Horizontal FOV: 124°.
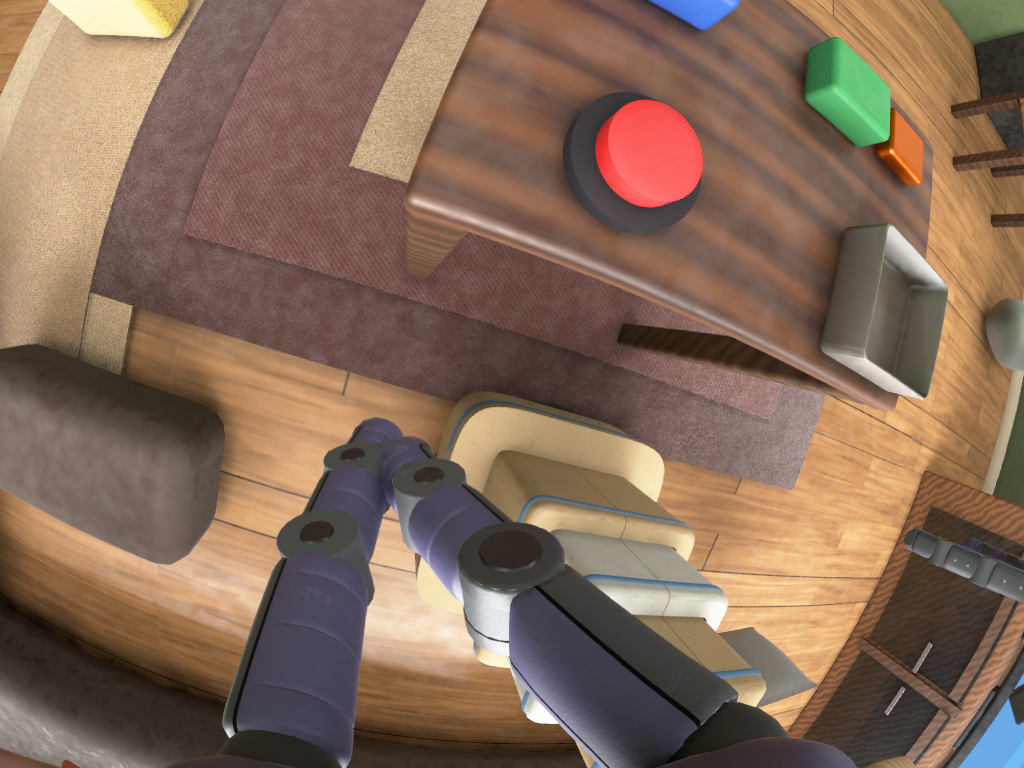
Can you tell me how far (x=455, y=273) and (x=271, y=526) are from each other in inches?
30.94

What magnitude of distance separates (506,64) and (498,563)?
0.345 metres

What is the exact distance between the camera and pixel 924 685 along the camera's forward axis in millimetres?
1244

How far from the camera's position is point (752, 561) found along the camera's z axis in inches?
57.30

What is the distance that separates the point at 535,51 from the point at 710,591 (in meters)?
0.687

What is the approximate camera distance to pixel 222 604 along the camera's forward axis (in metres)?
1.066

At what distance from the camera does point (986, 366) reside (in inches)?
69.89

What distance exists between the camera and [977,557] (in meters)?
0.177

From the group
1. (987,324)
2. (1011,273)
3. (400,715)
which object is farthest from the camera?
(1011,273)

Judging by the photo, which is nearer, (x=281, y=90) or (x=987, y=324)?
(x=281, y=90)

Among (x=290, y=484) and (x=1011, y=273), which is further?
(x=1011, y=273)

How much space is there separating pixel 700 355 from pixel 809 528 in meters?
1.217

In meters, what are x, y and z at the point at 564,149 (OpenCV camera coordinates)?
(0.038, -0.170, 0.312)

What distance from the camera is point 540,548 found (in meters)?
0.080

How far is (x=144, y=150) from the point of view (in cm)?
81.9

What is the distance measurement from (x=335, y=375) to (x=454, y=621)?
76.0cm

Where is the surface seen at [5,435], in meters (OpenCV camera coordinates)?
(-1.105, 0.112, 0.600)

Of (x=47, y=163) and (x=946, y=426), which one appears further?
(x=946, y=426)

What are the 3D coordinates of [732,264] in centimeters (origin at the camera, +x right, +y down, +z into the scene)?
(18.7, -10.1, 36.3)

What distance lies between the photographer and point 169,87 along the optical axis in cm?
80.1

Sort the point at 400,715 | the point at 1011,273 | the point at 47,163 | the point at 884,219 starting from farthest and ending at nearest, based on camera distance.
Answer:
the point at 1011,273 > the point at 400,715 > the point at 47,163 > the point at 884,219

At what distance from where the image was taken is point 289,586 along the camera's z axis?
70 millimetres

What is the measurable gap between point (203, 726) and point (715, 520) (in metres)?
1.664
